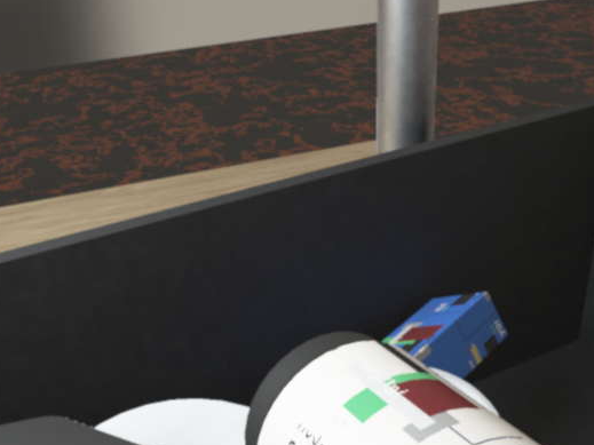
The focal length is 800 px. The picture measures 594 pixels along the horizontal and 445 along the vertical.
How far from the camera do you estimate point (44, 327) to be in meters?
0.440

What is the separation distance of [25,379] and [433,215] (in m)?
0.290

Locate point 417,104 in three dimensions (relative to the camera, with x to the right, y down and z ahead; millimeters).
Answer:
(86, -85, 588)

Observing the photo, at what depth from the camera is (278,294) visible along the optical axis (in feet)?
1.702

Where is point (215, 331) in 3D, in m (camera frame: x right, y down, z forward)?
(-0.051, 0.069, 0.504)

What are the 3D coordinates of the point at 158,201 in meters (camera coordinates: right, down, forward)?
(-0.173, -0.026, 0.990)

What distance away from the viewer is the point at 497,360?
0.666 meters

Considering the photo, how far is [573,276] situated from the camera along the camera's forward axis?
2.210ft

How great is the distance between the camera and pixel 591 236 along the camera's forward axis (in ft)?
2.178

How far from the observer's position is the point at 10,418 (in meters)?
0.451

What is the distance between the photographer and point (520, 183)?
596mm

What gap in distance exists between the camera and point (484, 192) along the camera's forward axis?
58.0 cm

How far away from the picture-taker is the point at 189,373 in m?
0.506

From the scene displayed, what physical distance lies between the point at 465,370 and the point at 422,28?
9.21 inches
